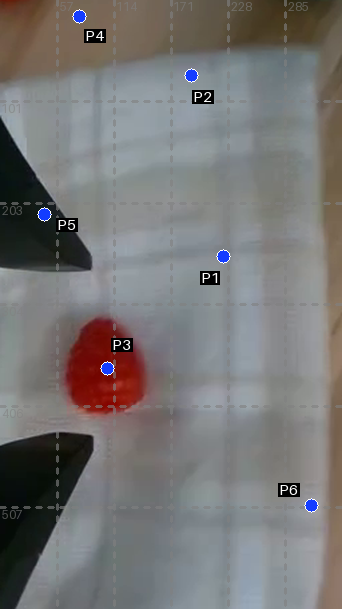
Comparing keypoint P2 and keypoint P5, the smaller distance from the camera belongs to keypoint P5.
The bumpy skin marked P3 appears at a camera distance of 4.7 inches.
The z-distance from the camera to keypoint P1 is 5.1 inches.
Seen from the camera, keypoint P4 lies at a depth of 7.2 inches.
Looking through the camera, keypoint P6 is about 4.5 inches away.
